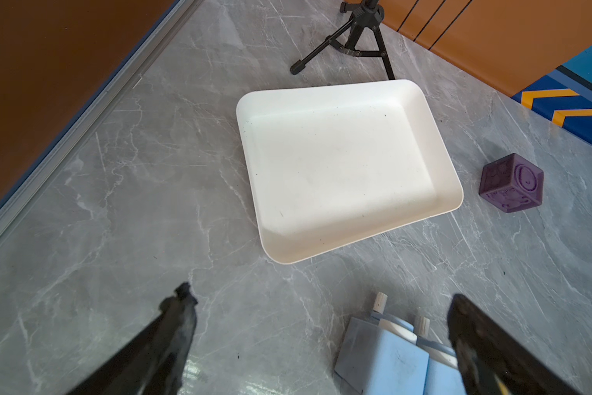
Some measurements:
**Coming at the dark purple block @ (512, 180) from the side nearest the gripper: is that from the right or left in the image?**
Left

**To approach the dark purple block @ (512, 180) from its side facing away from the gripper, should you come in from the right or left, in the camera's view?**
Right

